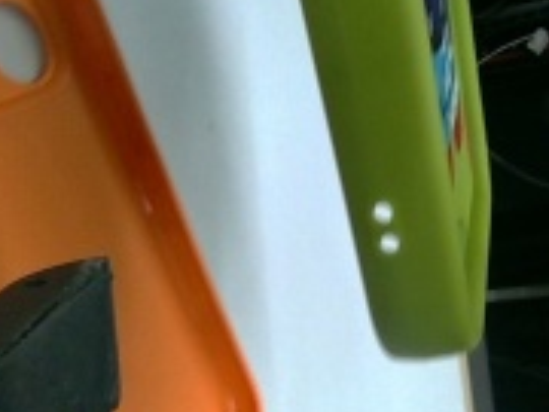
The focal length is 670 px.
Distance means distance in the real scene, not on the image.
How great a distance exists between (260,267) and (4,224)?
9.7 centimetres

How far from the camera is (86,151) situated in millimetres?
158

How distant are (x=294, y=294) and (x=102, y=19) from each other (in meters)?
0.12

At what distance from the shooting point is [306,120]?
26.5 centimetres

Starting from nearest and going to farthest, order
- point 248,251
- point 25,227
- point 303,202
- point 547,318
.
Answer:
point 25,227 < point 248,251 < point 303,202 < point 547,318

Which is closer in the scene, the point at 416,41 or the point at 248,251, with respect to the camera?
the point at 416,41

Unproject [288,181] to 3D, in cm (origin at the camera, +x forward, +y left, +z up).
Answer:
(24.4, -0.6, 0.9)

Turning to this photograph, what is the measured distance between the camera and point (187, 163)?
0.637 ft

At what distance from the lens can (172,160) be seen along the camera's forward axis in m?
0.19

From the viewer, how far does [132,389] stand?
0.16 m

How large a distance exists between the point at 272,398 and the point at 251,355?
18 mm

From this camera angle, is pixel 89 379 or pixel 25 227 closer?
pixel 89 379

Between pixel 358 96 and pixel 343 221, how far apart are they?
7.91 inches

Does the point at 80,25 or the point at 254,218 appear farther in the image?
the point at 254,218

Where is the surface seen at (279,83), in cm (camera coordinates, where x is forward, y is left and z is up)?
(25.0, -0.3, 4.5)

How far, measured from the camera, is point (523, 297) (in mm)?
1683

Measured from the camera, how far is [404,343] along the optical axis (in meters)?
0.09

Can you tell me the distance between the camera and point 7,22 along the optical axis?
14.6cm

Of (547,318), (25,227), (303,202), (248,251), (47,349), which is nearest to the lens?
(47,349)

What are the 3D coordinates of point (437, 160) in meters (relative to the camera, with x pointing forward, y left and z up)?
(0.083, -0.021, 0.006)

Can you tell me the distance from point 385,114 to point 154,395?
0.356 feet

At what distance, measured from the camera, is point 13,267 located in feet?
0.45

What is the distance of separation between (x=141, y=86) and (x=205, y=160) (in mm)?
30
